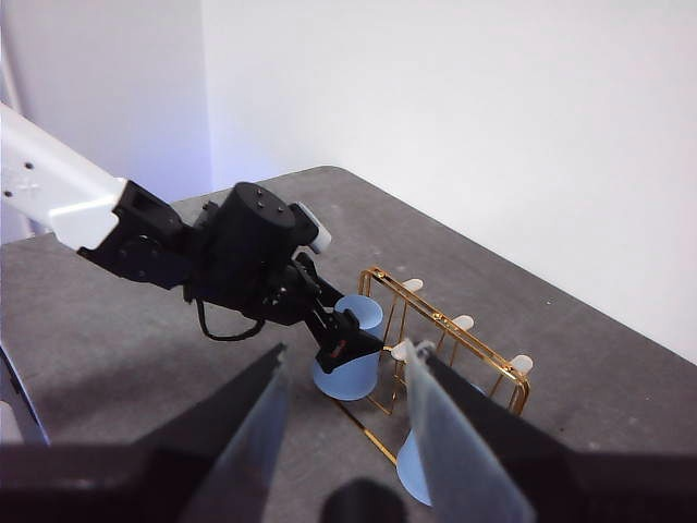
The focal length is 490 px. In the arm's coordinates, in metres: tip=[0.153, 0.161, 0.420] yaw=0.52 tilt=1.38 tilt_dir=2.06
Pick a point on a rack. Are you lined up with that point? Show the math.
Rack: at (442, 321)
Going straight down, the gripper lands: below the picture
Offset right in the picture: about 0.131 m
Offset up in the picture: about 0.325 m
Picture right, in the arm's axes = (cos(yaw), sin(yaw)) = (cos(0.52), sin(0.52)) = (0.868, 0.497)
Picture up, in the arm's axes = (-sin(yaw), cos(yaw)) = (-0.497, 0.868)
Move = offset right * picture right + offset up * picture up = 0.131 * (0.868, 0.497) + 0.325 * (-0.497, 0.868) = (-0.048, 0.347) m
Goal = tip + move = (0.153, 0.161) + (-0.048, 0.347) = (0.105, 0.508) m
Length of the move = sqrt((-0.048)^2 + 0.347^2) = 0.350 m
Lined up (within 0.02 m)? 0.350 >= 0.02, so no
